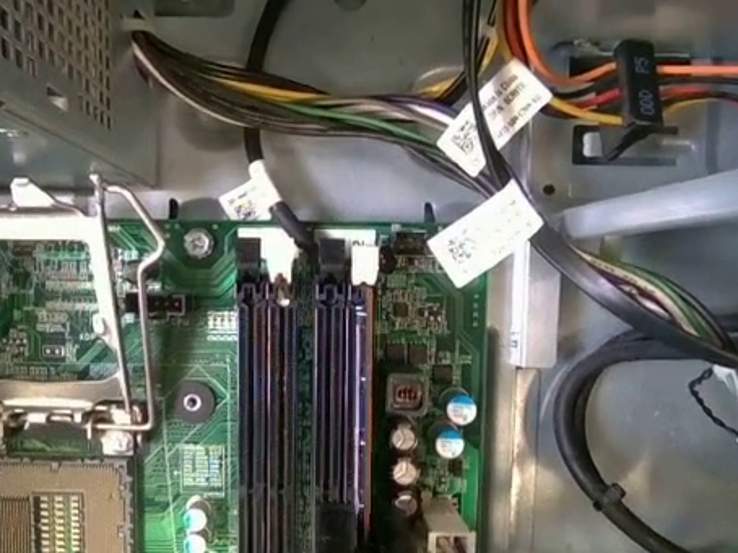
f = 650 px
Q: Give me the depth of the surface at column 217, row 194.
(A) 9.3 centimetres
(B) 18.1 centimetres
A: B
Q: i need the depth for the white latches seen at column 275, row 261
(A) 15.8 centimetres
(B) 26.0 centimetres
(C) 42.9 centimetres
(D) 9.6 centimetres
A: A
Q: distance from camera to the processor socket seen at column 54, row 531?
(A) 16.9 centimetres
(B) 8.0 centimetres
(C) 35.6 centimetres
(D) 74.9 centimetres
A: A
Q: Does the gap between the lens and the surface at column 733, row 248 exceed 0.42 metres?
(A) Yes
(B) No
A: B
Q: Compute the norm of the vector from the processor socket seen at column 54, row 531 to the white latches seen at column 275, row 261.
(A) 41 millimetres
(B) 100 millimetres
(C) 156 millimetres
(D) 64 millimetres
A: B
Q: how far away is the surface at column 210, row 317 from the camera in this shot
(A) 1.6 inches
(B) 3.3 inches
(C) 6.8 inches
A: C
